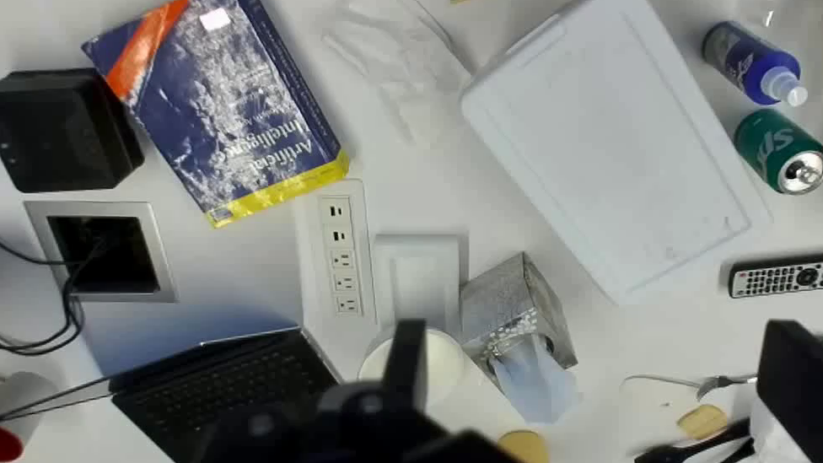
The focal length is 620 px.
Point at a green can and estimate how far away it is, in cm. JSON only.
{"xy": [779, 149], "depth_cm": 67.5}
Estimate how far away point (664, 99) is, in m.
0.612
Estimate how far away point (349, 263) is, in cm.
86.7
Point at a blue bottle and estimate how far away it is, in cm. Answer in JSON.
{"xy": [761, 69], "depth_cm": 58.5}
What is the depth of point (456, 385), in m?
1.006
